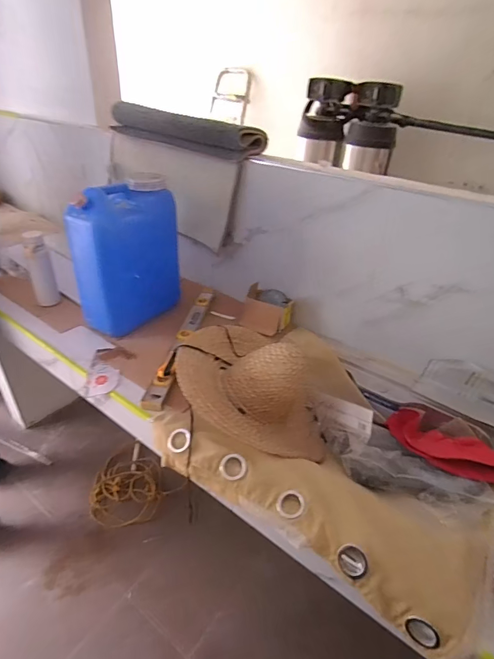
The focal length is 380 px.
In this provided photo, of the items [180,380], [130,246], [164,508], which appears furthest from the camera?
[164,508]

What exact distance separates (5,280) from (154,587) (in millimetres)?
1396

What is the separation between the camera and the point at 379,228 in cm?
108.9

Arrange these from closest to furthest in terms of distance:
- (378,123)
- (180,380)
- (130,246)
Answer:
(180,380) < (130,246) < (378,123)

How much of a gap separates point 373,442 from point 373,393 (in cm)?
16.5

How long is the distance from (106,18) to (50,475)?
6.952ft

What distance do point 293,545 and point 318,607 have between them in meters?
0.86

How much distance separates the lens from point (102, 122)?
1.74 meters

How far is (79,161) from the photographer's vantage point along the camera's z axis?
191.8 centimetres

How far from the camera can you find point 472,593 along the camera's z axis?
0.66 m

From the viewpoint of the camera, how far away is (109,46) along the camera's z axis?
1.61 meters

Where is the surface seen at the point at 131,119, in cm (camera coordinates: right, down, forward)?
(-44.8, -81.4, 149.0)

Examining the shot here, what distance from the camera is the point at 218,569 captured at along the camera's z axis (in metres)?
1.53

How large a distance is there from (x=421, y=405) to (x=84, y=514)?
5.285 feet

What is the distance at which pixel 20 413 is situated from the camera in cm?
218.1

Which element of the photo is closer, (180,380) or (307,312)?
(180,380)

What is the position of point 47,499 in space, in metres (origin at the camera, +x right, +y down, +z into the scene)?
(-0.986, 0.837, 1.899)

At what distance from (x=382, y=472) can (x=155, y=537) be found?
1179 mm

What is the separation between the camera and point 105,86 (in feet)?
5.49

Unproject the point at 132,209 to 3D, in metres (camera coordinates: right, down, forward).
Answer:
(-0.347, -0.363, 1.169)

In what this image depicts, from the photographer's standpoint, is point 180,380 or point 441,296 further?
point 441,296

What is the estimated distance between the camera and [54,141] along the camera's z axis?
77.10 inches

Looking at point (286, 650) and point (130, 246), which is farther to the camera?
point (286, 650)
